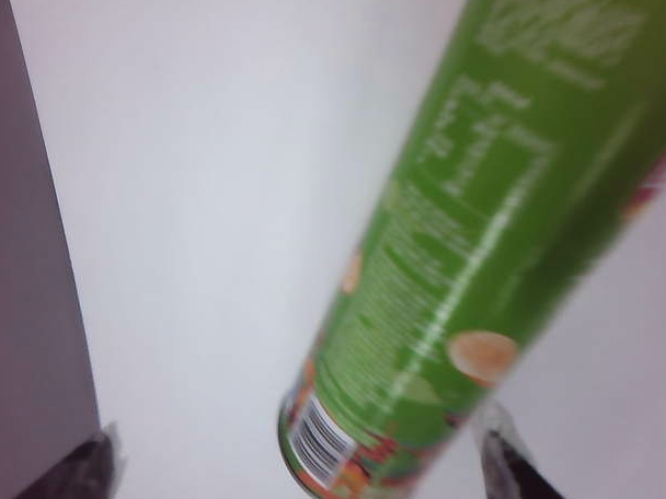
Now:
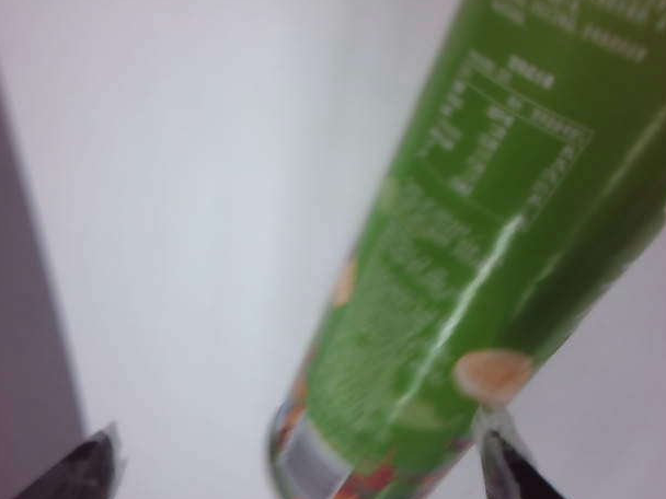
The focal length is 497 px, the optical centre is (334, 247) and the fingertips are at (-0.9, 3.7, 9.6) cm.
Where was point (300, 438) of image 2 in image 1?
[309, 414]
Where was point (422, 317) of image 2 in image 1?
[420, 303]
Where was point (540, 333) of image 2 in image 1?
[524, 319]
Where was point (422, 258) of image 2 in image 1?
[420, 250]
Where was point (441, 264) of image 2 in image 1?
[437, 255]
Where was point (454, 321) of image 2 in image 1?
[449, 305]
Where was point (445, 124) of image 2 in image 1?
[439, 135]
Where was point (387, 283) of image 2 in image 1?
[388, 273]
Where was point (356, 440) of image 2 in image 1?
[361, 415]
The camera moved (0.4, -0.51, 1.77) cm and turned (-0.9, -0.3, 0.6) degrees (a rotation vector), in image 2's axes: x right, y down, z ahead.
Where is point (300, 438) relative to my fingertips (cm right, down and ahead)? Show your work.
Match in image 1: (309, 414)
Lens distortion: small
Without the rotation = (309, 414) rotated by (0.9, 0.3, -0.6) degrees = (313, 406)
Parallax in y = 406 - 438 = -32 px
Pixels from centre = 406 - 247 = 159 px
Depth = (focal length * move down - pixels from centre * move ahead) / parallax = (497 * (-0.51) - 159 * 1.77) / (-32) = (-253.47 - 281.43) / (-32) = -534.9 / (-32) = 16.7 cm
Right of the camera = (x - centre x) * depth / focal length = (300 - 334) * 16.7 / 497 = -1.1 cm
Down from the camera = (y - centre y) * depth / focal length = (438 - 247) * 16.7 / 497 = 6.4 cm
From the fingertips = (right, down, depth) - fingertips = (-1.1, 6.4, 16.7) - (-0.9, 3.7, 9.6) = (-0.2, 2.7, 7.1) cm
Is that point where the fingertips would close? no
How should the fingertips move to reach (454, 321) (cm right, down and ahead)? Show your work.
Match in image 1: (449, 305)
Lens distortion: small
Without the rotation = (449, 305) rotated by (0.9, 0.3, -0.6) degrees = (452, 296)
Parallax in y = 296 - 321 = -25 px
Pixels from centre = 296 - 247 = 49 px
Depth = (focal length * move down - pixels from centre * move ahead) / parallax = (497 * (-0.51) - 49 * 1.77) / (-25) = (-253.47 - 86.73) / (-25) = -340.2 / (-25) = 13.6 cm
Right of the camera = (x - centre x) * depth / focal length = (454 - 334) * 13.6 / 497 = 3.3 cm
Down from the camera = (y - centre y) * depth / focal length = (321 - 247) * 13.6 / 497 = 2.0 cm
From the fingertips = (right, down, depth) - fingertips = (3.3, 2.0, 13.6) - (-0.9, 3.7, 9.6) = (4.2, -1.7, 4.0) cm
Is that point where the fingertips would close? no
